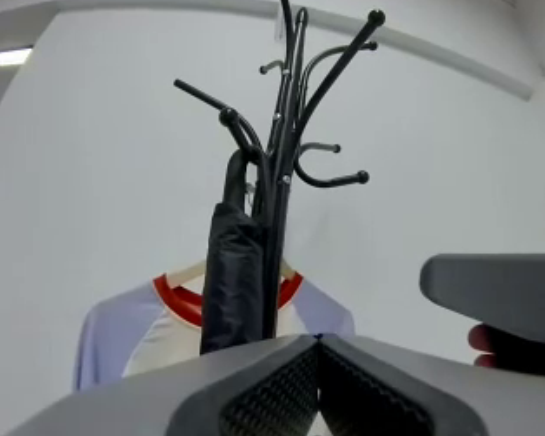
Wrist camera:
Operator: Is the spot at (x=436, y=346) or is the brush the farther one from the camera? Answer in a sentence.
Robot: I don't see any brush in this image.
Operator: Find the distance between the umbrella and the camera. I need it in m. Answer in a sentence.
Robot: In this image, the depth of the umbrella is roughly 0.284 metres.
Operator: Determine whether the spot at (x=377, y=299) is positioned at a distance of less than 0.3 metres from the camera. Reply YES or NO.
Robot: NO.
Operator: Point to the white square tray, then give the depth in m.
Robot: I can't find the white square tray in this picture.
